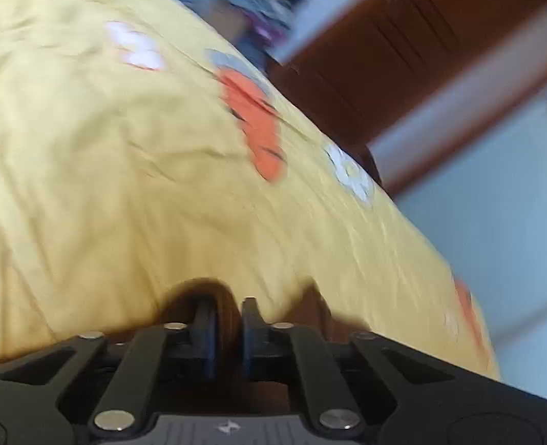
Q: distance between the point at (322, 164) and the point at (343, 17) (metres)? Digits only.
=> 1.913
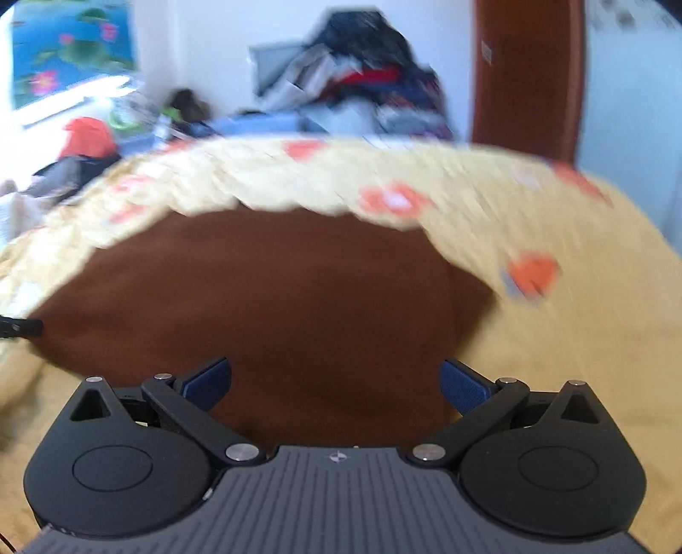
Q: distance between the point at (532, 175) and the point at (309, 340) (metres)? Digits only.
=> 0.522
